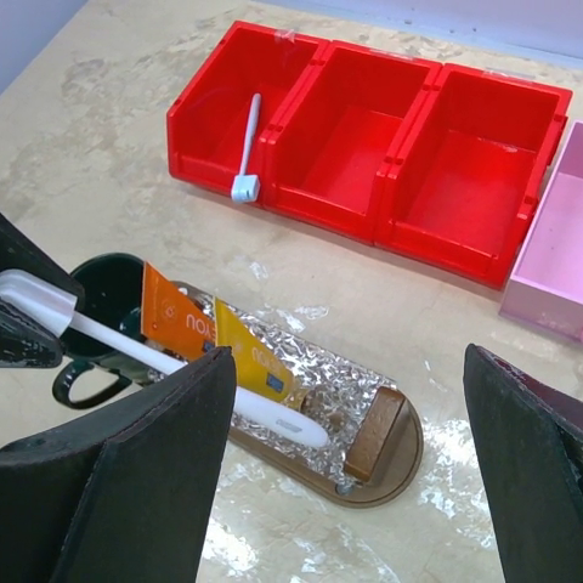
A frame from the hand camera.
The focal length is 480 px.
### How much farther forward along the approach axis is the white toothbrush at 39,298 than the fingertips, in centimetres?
3.0 cm

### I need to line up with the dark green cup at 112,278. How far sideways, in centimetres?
Left by 19.9 cm

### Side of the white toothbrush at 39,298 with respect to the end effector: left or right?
Left

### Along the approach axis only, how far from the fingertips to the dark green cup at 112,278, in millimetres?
184 mm

